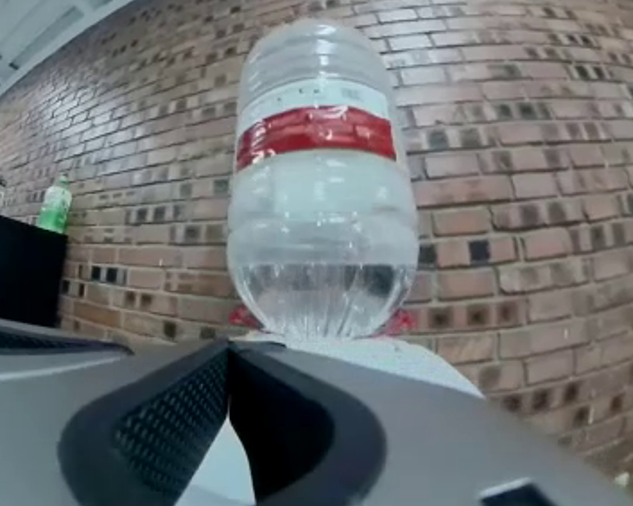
Operator: Pixel <74, 20> — depth (meters)?
Robot: 1.011 m
Operator: distance camera pixel <81, 140>
Report lengths in meters.
Robot: 0.737 m
Operator: How far is pixel <251, 104> to pixel <447, 6> (meters)?
Robot: 0.778 m
